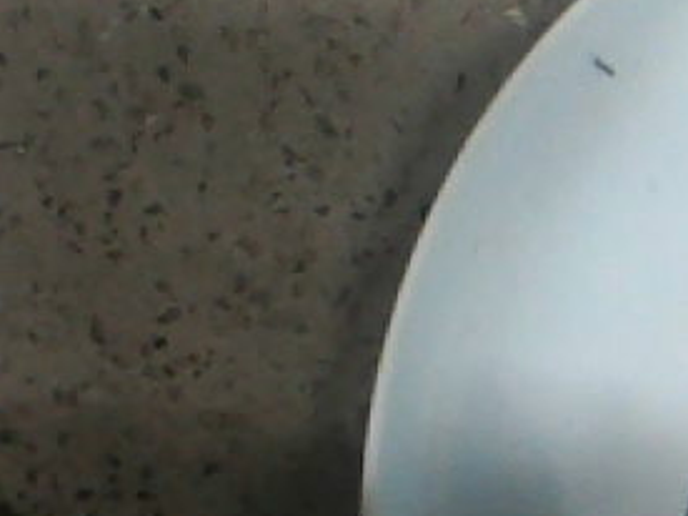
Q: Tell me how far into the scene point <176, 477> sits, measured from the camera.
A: 15.6 centimetres
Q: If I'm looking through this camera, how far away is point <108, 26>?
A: 16.8 centimetres
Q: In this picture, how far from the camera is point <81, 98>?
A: 16.6 centimetres
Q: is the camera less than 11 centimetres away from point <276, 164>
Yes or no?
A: no
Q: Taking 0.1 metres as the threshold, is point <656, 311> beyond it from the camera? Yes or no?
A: yes
